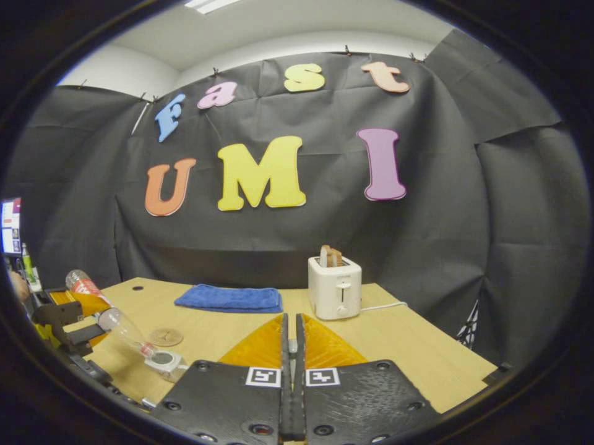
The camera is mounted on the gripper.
The coaster at x=166, y=337 has a depth from the camera of 329 millimetres.
The distance from the camera to the white toaster at x=335, y=287 is 456 millimetres.
The distance between the lens and the spot at pixel x=349, y=258 is 694 millimetres.
Checking the folded blue towel at x=229, y=299 against the spot at pixel x=276, y=372, the farther from the camera turns out to be the folded blue towel at x=229, y=299.
